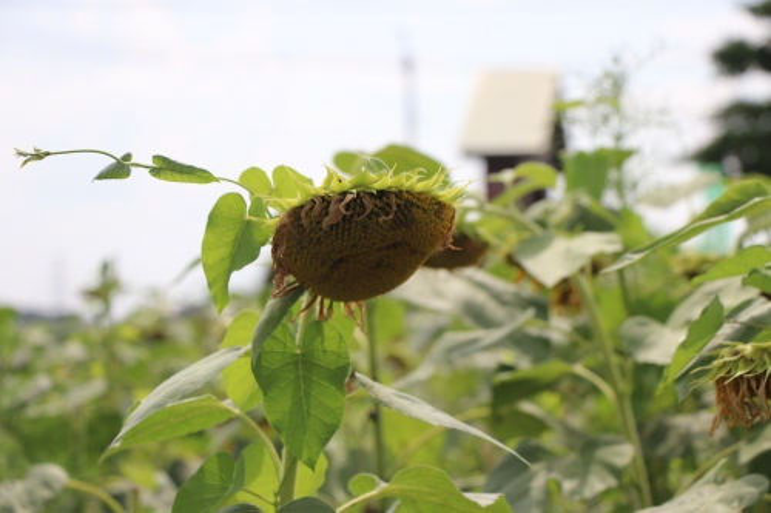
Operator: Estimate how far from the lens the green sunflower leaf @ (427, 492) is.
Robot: Its depth is about 139.5 cm.
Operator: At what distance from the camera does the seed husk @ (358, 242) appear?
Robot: Approximately 129.6 cm.
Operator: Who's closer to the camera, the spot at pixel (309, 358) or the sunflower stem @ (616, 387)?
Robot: the spot at pixel (309, 358)
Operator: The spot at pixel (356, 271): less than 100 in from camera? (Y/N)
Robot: Y
